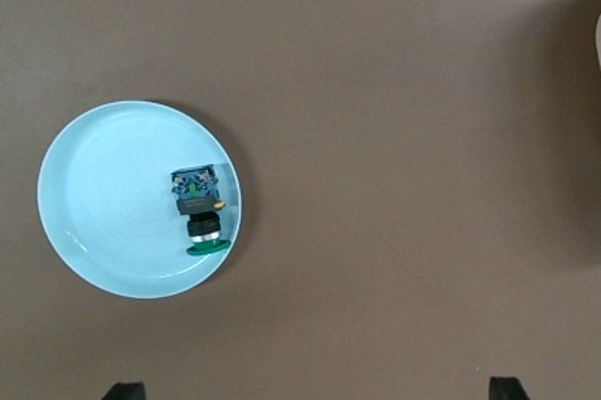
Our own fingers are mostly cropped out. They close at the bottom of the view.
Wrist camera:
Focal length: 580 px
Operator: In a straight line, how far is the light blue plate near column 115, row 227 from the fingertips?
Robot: 43.8 cm
